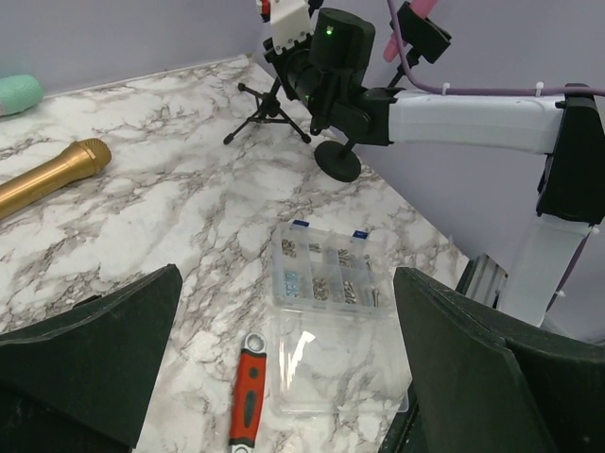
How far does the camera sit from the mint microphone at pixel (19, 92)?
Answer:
Maybe 504 mm.
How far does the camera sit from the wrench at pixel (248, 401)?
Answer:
Maybe 430 mm.
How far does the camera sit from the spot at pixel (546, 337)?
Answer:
Maybe 79 mm.
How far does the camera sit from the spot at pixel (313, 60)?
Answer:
Maybe 449 mm.
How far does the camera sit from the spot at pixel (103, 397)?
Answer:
Maybe 91 mm.
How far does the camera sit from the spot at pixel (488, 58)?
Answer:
Maybe 664 mm.
